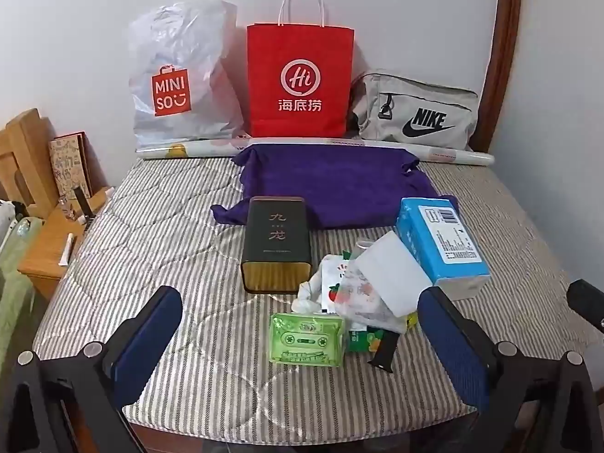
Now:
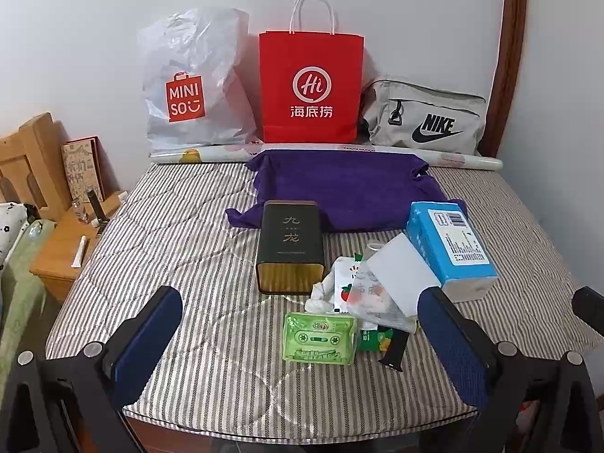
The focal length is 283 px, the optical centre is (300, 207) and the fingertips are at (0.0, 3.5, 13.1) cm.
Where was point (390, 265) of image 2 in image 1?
[380, 264]
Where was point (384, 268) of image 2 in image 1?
[373, 267]
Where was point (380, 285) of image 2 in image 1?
[369, 285]
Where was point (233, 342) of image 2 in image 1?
[218, 343]
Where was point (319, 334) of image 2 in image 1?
[306, 335]
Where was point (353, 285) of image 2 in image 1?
[341, 284]
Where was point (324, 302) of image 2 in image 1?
[311, 301]
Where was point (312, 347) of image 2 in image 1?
[299, 348]
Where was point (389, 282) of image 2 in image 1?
[378, 281]
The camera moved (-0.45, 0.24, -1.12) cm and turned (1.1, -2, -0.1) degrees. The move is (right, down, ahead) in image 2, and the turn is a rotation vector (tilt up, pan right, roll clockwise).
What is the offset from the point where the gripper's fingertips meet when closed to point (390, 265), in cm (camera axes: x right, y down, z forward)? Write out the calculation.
Match in image 1: (380, 264)
Lens distortion: small
With the camera's turn undone = (380, 264) rotated by (-1.1, 2, 0.1) degrees = (391, 270)
Parallax in y = 270 - 265 = 5 px, too small to triangulate
Estimated depth ≈ 28.2 cm
Right of the camera ≈ 9.4 cm
Down from the camera ≈ 6.1 cm
From the fingertips = (right, down, depth) - fingertips = (9.4, 6.1, 28.2) - (0.0, 3.5, 13.1) = (9.4, 2.6, 15.1) cm
Between the fingers? no
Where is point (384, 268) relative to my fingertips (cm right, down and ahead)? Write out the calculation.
Match in image 1: (373, 267)
Lens distortion: small
With the camera's turn undone = (373, 267) rotated by (-1.1, 2, 0.1) degrees = (384, 273)
Parallax in y = 273 - 268 = 5 px, too small to triangulate
Estimated depth ≈ 28.3 cm
Right of the camera ≈ 8.7 cm
Down from the camera ≈ 6.4 cm
From the fingertips = (right, down, depth) - fingertips = (8.7, 6.4, 28.3) - (0.0, 3.5, 13.1) = (8.7, 2.9, 15.2) cm
Between the fingers? no
